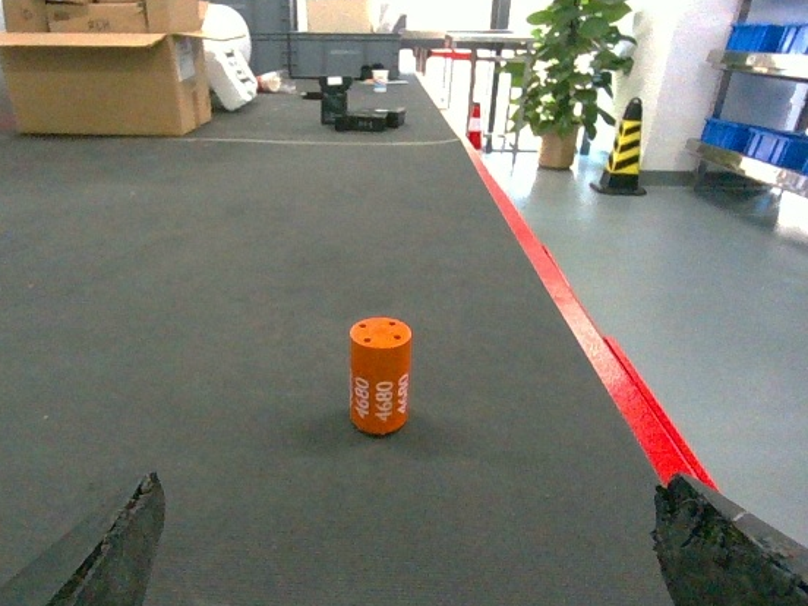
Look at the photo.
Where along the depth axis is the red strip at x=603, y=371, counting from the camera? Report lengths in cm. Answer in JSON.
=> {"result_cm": 52.7}
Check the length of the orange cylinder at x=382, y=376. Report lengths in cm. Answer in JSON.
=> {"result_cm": 8.8}
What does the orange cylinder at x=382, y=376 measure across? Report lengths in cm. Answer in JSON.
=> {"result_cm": 4.3}
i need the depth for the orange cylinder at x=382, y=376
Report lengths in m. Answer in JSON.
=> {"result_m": 0.415}
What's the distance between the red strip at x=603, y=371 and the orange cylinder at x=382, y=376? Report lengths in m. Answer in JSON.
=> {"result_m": 0.235}
